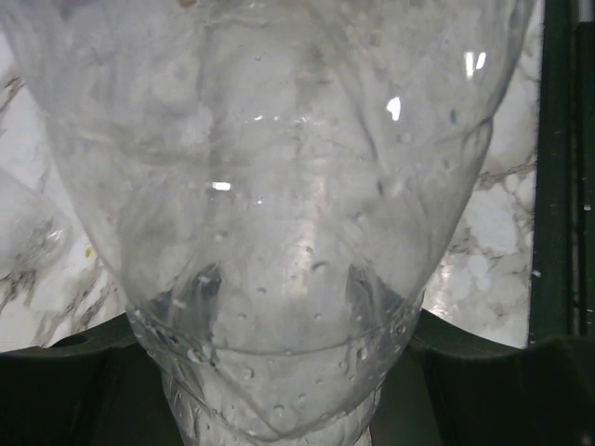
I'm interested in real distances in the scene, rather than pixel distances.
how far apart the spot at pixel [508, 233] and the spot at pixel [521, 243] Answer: 1.1 centimetres.
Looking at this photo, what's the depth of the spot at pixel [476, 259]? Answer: 26.7 centimetres.
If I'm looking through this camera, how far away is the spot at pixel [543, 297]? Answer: 25.8 centimetres.
